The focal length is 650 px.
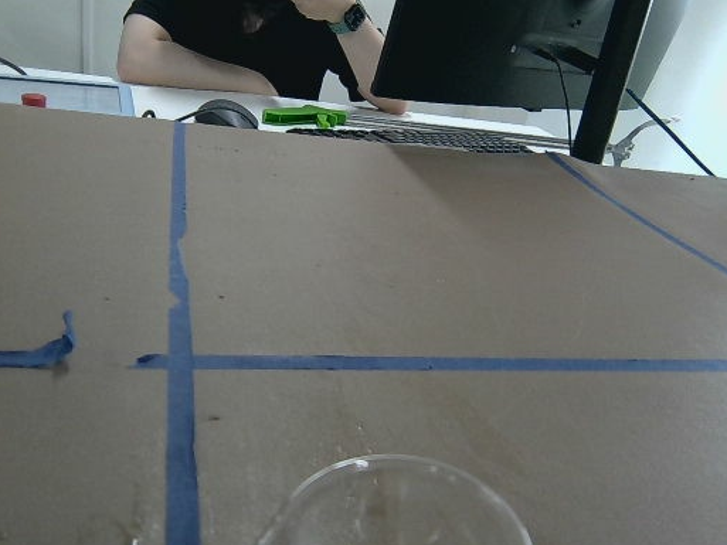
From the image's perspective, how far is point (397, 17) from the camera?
0.69m

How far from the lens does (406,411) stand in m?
0.28

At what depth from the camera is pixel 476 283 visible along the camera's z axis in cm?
40.7

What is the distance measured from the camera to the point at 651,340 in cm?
37.9

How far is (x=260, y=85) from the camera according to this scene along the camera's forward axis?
129.8cm

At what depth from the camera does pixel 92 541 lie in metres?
0.19

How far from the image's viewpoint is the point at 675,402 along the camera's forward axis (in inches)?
12.69

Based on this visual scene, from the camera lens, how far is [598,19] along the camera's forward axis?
828 millimetres

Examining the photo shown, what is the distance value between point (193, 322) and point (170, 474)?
3.96 inches

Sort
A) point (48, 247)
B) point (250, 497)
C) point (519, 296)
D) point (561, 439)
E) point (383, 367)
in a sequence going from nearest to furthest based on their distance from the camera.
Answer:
point (250, 497), point (561, 439), point (383, 367), point (48, 247), point (519, 296)

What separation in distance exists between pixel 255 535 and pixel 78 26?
245.1 centimetres

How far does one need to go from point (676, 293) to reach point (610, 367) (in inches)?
5.65

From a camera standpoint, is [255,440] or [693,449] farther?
[693,449]

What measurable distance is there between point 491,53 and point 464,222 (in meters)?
0.35

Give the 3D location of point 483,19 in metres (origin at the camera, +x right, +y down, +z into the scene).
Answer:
(0.135, -0.284, 0.739)

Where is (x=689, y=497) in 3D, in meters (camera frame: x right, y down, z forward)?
(0.126, 0.087, 0.259)

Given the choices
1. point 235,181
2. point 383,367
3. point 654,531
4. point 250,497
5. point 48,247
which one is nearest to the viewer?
point 250,497

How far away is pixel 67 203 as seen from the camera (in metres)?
0.41

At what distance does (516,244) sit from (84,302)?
0.30m

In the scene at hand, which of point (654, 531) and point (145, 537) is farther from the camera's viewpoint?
point (654, 531)

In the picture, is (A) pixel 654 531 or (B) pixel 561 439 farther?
(B) pixel 561 439

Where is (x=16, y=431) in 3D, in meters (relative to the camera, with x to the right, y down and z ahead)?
(-0.121, 0.055, 0.223)

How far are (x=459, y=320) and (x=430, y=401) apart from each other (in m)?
0.08
